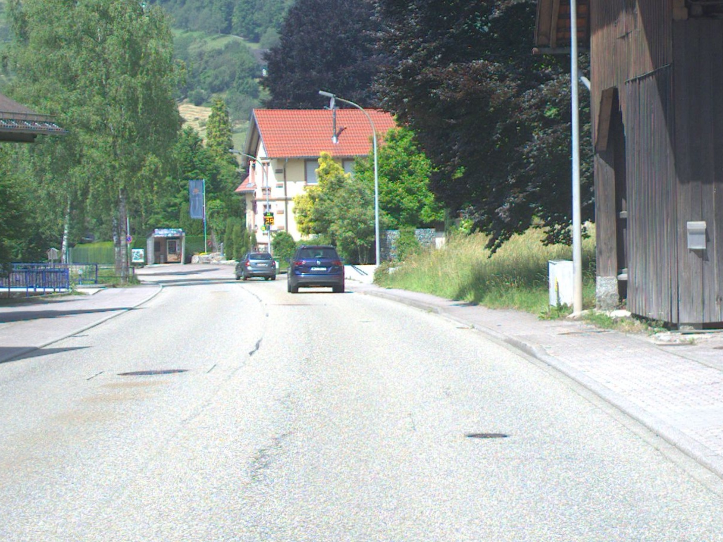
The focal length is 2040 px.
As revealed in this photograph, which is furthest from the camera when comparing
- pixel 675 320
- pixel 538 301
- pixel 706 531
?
pixel 538 301

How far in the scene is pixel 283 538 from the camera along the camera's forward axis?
10259mm

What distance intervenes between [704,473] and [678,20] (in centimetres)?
1523

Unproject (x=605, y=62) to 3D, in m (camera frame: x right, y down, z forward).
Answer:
(4.71, -4.01, 39.25)

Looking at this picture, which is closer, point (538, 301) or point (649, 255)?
point (649, 255)

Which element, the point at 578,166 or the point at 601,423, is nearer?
the point at 601,423

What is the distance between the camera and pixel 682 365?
22.4 m

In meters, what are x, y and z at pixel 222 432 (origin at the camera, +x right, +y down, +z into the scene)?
(-1.08, 1.24, 15.85)

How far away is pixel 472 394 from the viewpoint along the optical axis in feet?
64.8

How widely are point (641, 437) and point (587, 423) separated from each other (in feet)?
4.48

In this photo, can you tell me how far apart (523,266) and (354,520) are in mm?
37551

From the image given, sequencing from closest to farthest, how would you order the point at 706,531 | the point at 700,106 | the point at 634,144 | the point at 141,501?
the point at 706,531 < the point at 141,501 < the point at 700,106 < the point at 634,144

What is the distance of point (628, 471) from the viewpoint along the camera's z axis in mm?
13279

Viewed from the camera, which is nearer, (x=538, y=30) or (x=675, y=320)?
(x=675, y=320)

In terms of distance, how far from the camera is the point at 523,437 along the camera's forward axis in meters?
15.6

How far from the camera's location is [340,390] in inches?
793

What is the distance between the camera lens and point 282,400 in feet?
62.8

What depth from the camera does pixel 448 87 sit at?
4160cm

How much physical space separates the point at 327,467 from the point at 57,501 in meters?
2.30

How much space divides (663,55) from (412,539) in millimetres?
19581

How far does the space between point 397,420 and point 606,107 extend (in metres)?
24.1

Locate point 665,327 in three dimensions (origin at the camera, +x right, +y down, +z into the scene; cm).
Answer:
(430, 80, 2874)

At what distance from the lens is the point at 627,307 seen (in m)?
34.4
